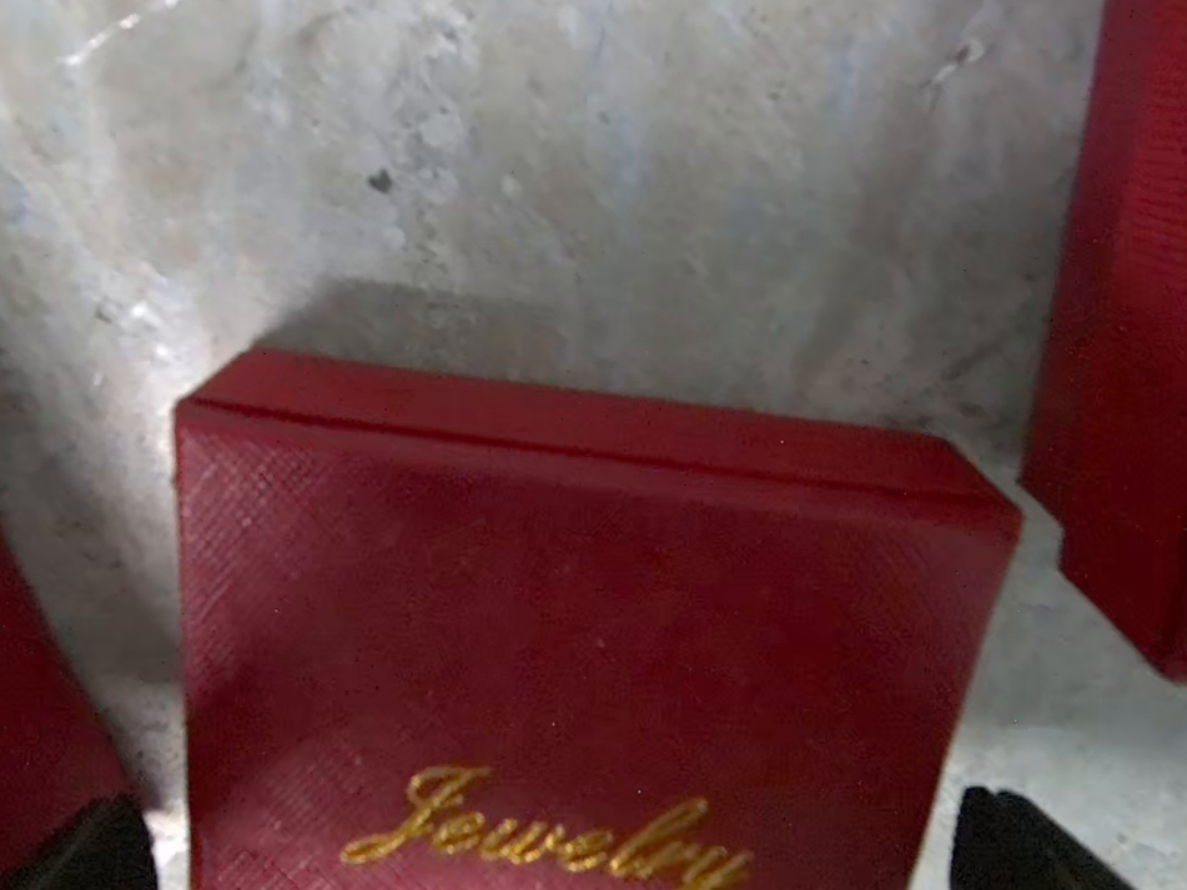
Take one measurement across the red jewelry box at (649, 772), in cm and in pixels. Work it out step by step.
Actual span: about 7.9 cm
Opposite edges: (189, 713), (929, 809)
Apparent span = sqrt((929 - 189)^2 + (809 - 713)^2) = 746 px
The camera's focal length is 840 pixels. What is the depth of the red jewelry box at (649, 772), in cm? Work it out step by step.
Depth = focal length * actual span / apparent span = 840 * 7.9 / 746 = 8.9 cm
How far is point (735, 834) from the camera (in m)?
0.091
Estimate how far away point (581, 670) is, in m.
0.086
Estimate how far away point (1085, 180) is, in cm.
9.0
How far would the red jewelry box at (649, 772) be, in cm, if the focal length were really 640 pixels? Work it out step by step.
Depth = focal length * actual span / apparent span = 640 * 7.9 / 746 = 6.8 cm
